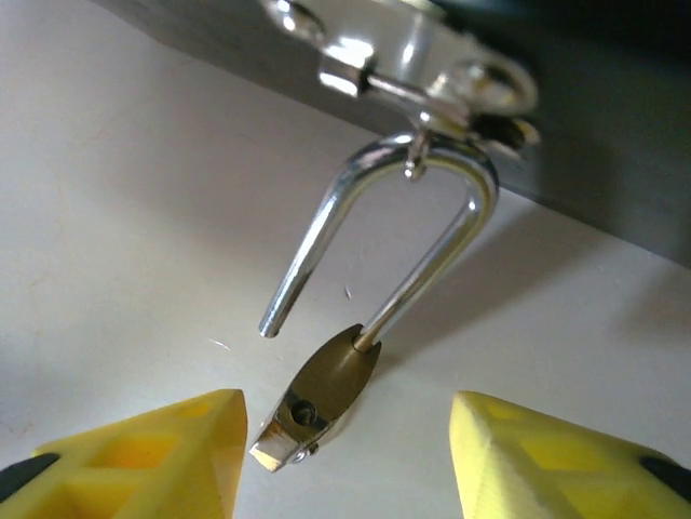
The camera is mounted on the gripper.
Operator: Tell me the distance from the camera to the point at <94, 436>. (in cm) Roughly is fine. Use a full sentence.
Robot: From where the picture was taken, the point at <94, 436> is about 7 cm away.
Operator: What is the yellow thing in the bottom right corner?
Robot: It is one of the gripper's yellow fingers.
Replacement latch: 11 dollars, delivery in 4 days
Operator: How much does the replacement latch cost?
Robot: The replacement latch costs 11 dollars.
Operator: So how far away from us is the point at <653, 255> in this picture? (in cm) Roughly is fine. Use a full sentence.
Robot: The point at <653, 255> appears at a camera distance of 9 cm.
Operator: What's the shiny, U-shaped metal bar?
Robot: A padlock shackle
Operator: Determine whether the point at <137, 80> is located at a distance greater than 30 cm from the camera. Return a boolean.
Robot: false
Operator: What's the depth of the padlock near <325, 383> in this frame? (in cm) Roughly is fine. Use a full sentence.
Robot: The padlock near <325, 383> has a depth from the camera of 9 cm.
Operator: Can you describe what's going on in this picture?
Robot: An open padlock with a long shackle hangs from a metal latch fixed to a dark surface, with a pale, lightly scuffed surface behind it. Two yellow gripper fingers reach in from the bottom corners, on either side of the lock's lower end.
